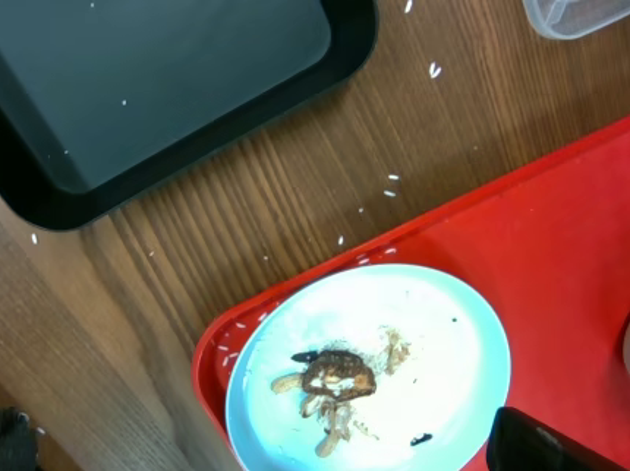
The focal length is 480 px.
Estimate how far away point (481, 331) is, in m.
0.300
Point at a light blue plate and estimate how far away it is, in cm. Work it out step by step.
Location: (412, 299)
Endpoints: (236, 455), (499, 323)
Apparent size = √((499 - 236)² + (455 - 323)²) = 294 px
True size ≈ 18.3 cm
Depth = focal length · true size / apparent size = 480 · 18.3 / 294 = 29.9 cm
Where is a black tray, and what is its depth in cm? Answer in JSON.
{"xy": [60, 189], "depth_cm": 25.2}
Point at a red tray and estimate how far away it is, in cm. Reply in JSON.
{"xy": [601, 220], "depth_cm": 30.1}
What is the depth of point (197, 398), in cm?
31.1
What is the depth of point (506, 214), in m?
0.292
